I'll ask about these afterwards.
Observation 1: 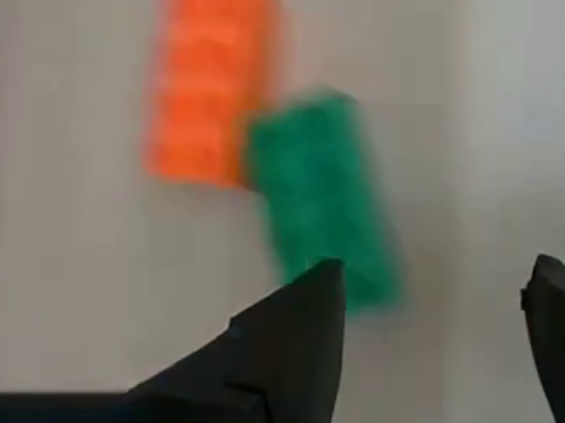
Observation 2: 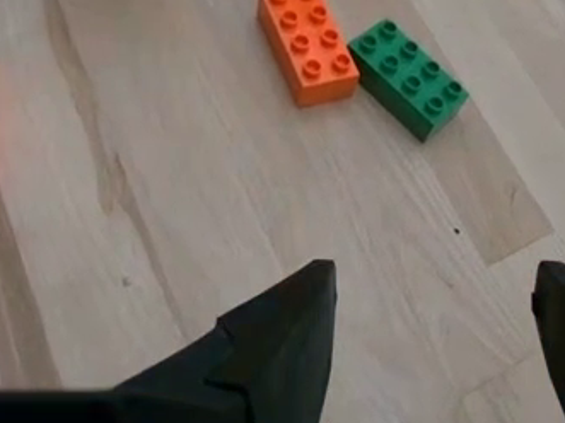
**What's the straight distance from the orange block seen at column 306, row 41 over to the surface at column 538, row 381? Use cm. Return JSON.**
{"answer_cm": 20.0}

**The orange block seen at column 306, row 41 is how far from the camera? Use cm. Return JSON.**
{"answer_cm": 28.0}

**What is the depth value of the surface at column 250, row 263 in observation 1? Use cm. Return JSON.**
{"answer_cm": 19.1}

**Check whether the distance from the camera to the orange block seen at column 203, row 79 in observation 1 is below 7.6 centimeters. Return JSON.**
{"answer": false}

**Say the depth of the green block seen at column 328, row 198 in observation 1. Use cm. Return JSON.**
{"answer_cm": 15.7}

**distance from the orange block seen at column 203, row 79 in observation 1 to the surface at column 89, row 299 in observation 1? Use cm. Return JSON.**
{"answer_cm": 9.7}

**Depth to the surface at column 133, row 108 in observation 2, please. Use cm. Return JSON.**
{"answer_cm": 27.7}

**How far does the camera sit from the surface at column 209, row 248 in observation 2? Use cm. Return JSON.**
{"answer_cm": 25.4}

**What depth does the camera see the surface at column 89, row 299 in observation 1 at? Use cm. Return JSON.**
{"answer_cm": 22.1}

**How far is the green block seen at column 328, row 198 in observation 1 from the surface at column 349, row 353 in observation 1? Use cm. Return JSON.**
{"answer_cm": 5.2}

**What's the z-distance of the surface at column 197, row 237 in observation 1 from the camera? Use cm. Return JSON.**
{"answer_cm": 20.0}

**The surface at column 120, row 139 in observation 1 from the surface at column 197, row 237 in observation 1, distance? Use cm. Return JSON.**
{"answer_cm": 4.9}

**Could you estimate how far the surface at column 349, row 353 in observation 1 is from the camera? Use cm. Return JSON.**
{"answer_cm": 17.5}

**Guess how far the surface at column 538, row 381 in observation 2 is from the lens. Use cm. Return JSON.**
{"answer_cm": 24.4}

